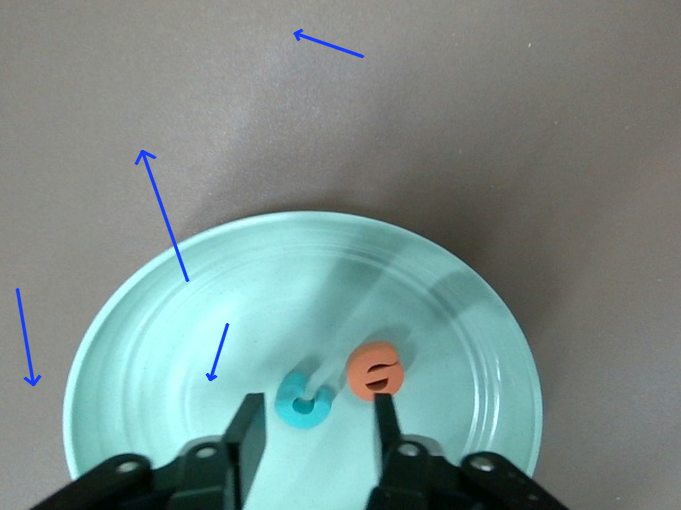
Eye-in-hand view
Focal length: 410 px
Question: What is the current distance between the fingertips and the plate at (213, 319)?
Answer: 0.059m

